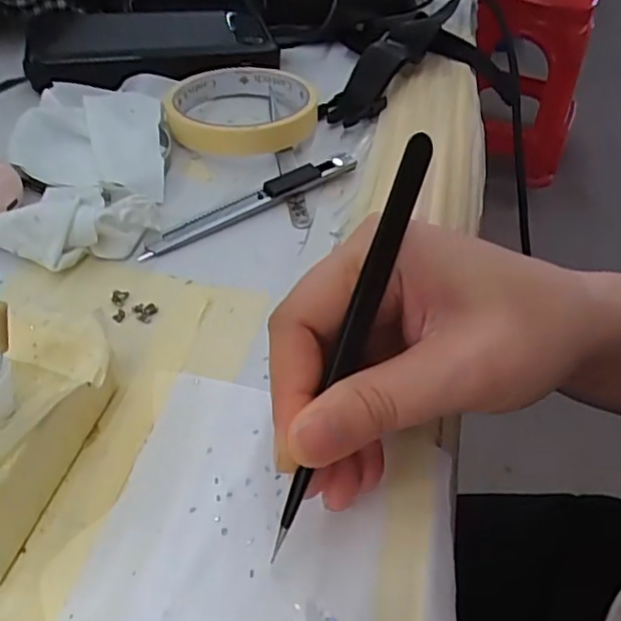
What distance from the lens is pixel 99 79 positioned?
14.67 inches

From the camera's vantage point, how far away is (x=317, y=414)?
171 mm

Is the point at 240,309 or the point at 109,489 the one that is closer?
the point at 109,489

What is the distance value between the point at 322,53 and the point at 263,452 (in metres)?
0.35

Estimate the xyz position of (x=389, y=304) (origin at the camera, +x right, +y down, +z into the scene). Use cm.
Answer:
(2.5, -0.2, 19.1)

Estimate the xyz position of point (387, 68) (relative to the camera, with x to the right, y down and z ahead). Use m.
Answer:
(0.050, -0.158, 0.399)

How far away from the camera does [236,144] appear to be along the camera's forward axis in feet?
1.10

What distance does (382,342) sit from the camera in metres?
0.21

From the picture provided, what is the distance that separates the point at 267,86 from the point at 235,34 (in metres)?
0.04

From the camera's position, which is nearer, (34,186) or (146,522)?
(146,522)

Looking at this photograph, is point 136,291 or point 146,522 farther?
point 136,291

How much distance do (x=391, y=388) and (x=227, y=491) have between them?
7.0cm

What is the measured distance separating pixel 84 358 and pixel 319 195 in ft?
0.55

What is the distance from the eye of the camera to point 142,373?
235 mm

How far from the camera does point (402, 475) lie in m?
0.21

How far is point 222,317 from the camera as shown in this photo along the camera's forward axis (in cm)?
26.1

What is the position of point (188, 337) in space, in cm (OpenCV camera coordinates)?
(-5.0, 1.1, 25.3)

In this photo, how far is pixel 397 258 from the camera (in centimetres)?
18.5

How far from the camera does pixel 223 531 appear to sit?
7.69 inches

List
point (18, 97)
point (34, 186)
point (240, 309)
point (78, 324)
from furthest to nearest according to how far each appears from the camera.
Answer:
point (18, 97) > point (34, 186) > point (240, 309) > point (78, 324)

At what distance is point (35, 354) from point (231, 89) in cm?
25.4

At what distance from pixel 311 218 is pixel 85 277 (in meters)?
0.11

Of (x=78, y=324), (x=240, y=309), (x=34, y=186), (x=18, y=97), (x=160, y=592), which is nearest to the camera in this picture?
(x=160, y=592)
